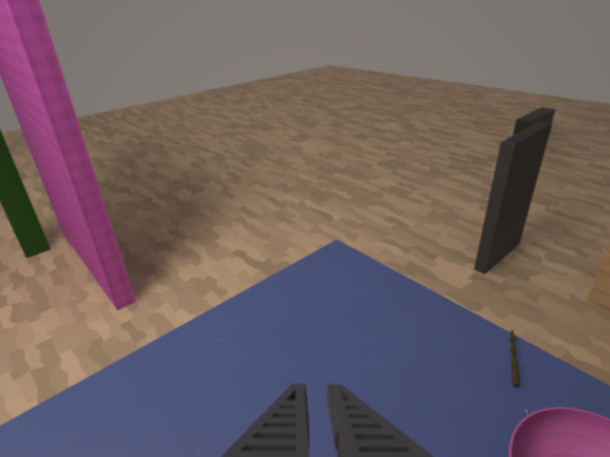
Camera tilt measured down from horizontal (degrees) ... 31
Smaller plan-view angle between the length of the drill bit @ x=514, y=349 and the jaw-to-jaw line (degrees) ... 68
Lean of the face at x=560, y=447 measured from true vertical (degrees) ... 60
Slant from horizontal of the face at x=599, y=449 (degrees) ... 38
